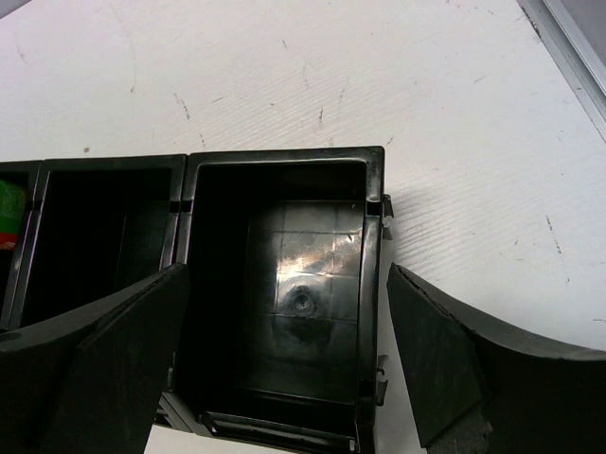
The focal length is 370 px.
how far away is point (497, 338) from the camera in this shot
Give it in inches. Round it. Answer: Approx. 3 in
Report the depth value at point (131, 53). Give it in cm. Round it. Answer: Approx. 37 cm
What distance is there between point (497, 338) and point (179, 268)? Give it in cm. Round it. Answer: Approx. 11 cm
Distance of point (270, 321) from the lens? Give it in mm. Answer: Approx. 275 mm
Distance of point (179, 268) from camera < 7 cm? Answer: No
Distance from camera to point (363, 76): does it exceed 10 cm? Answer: Yes
